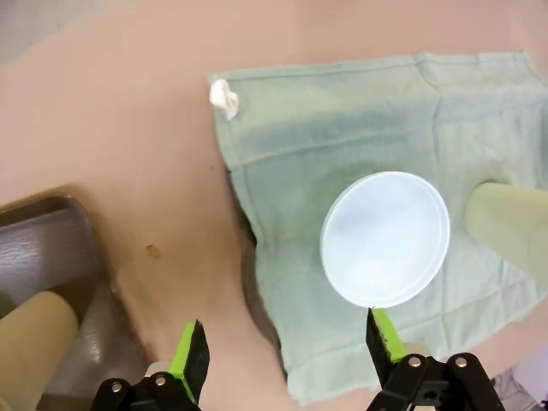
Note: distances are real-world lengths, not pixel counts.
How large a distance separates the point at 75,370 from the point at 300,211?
1.023 feet

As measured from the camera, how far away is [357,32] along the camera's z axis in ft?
0.819

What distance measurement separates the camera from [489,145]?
0.272 metres

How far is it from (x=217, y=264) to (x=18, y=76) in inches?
10.40

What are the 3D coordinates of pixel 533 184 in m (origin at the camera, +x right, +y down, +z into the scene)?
(0.333, -0.034, 0.289)

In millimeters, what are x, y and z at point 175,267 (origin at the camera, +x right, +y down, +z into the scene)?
(-86, 51, 273)

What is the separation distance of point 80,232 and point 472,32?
0.470 metres

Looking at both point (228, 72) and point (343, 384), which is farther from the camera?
point (343, 384)

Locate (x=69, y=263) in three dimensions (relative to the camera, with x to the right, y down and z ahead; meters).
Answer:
(-0.188, 0.048, 0.249)

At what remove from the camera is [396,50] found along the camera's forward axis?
259mm

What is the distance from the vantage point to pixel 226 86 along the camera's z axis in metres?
0.238

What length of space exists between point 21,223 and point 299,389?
1.098 feet

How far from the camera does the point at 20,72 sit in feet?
0.648

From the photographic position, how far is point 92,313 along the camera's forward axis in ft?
0.866

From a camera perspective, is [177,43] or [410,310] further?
[410,310]

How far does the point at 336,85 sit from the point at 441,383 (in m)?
0.240

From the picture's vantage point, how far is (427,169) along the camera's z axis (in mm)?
268

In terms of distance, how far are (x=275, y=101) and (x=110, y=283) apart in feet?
0.722

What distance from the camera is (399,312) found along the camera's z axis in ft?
0.969

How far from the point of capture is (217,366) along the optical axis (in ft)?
1.008
